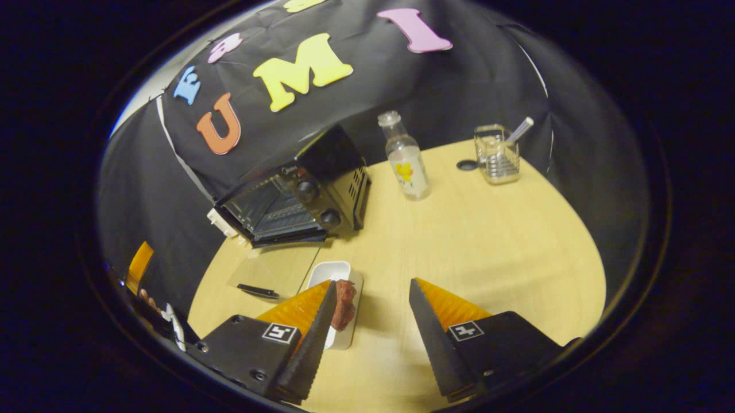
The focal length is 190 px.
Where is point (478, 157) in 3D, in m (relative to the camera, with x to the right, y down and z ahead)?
(0.239, -0.131, 0.336)

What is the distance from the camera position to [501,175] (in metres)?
0.284

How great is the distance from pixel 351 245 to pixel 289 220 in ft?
0.680

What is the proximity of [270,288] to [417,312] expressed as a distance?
35.9 centimetres

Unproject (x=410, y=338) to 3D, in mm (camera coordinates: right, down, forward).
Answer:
(51, 179, 171)

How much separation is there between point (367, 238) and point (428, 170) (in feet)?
0.848

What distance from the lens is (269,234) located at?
1.481 feet

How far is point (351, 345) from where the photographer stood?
188 millimetres

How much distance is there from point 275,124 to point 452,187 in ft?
2.168

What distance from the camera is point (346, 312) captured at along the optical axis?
15.5cm

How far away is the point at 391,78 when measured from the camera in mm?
437

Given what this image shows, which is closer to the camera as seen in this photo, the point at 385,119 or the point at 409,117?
the point at 385,119

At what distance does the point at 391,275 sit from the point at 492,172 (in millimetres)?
281

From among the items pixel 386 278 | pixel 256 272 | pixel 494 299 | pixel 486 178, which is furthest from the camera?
pixel 256 272

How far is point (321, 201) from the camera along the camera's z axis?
0.307 metres

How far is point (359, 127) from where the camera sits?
568 mm

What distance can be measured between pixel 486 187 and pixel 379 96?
17.67 inches

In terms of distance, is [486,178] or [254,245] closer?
[486,178]

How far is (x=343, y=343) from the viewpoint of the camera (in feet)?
0.575

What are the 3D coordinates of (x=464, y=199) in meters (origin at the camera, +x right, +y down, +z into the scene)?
(0.183, -0.023, 0.321)

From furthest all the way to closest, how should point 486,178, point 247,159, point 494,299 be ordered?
1. point 247,159
2. point 486,178
3. point 494,299

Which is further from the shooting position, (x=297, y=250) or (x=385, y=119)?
(x=297, y=250)

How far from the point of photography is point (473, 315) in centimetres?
7.9
